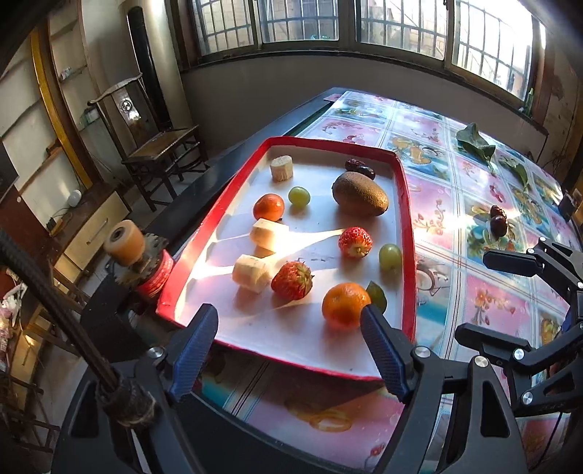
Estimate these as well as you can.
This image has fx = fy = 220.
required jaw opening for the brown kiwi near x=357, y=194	5.8 cm
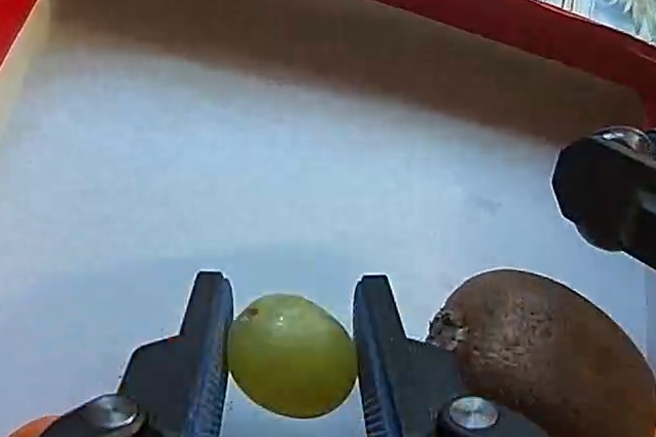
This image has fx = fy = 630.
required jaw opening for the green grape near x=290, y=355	2.4 cm
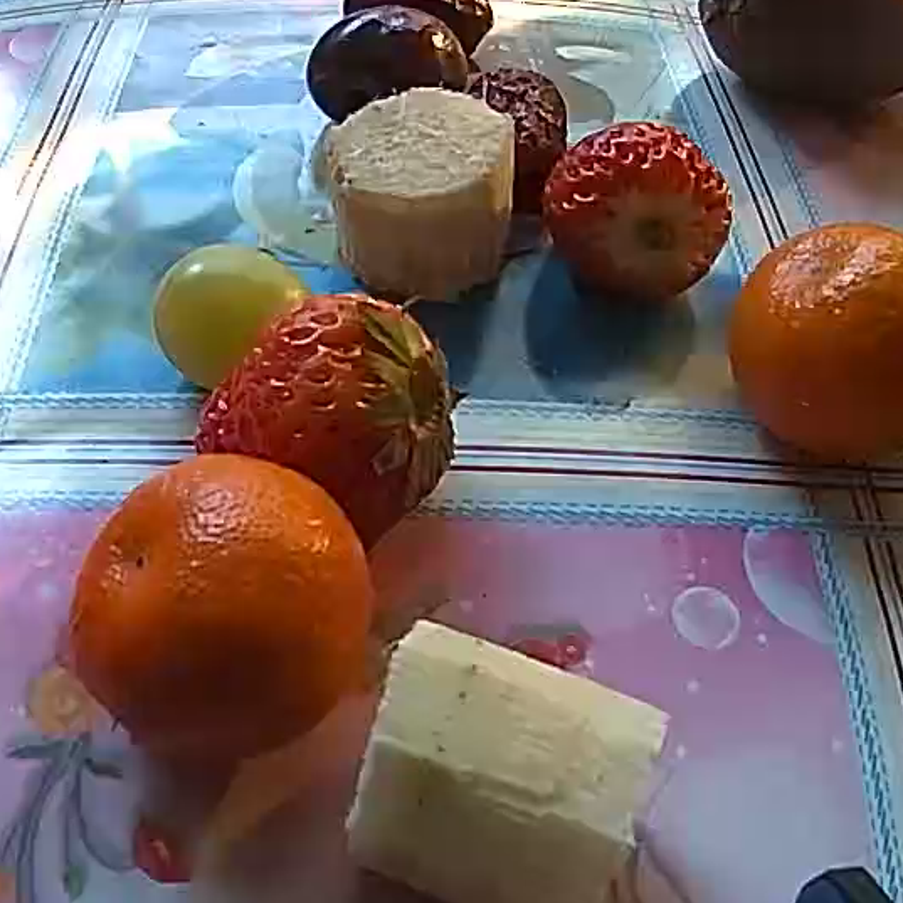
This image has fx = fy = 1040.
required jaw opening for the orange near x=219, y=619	3.2 cm
